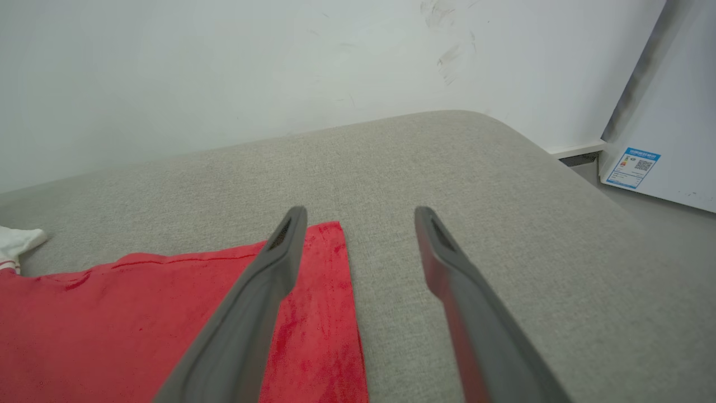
Question: What's the distance to the surface at (607,291) from the camera position? Report lengths in inches. Round it.
Answer: 7 inches

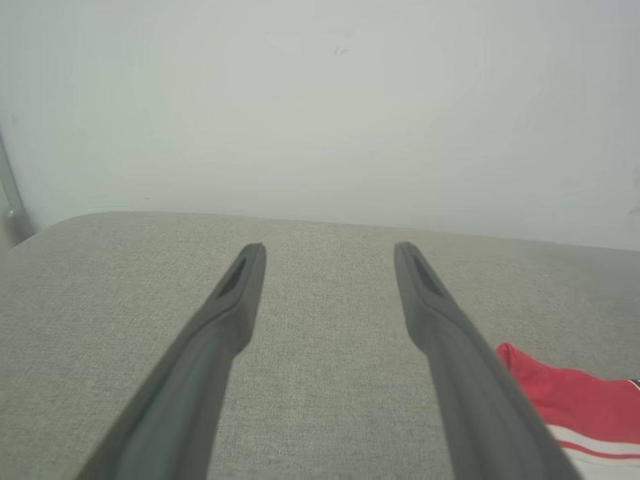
Question: What's the distance to the surface at (533,54) from the camera position? Report lengths in inches. Round it.
Answer: 22 inches

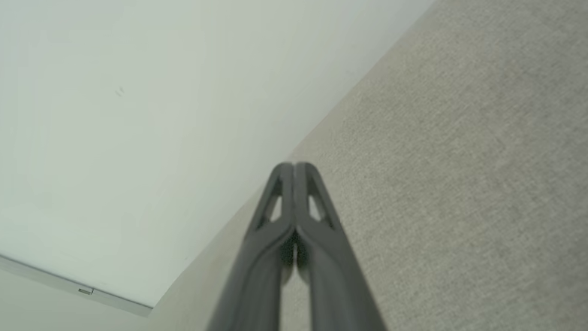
Question: What's the distance to the surface at (311,59) from the camera position? Report lengths in inches. Round it.
Answer: 24 inches

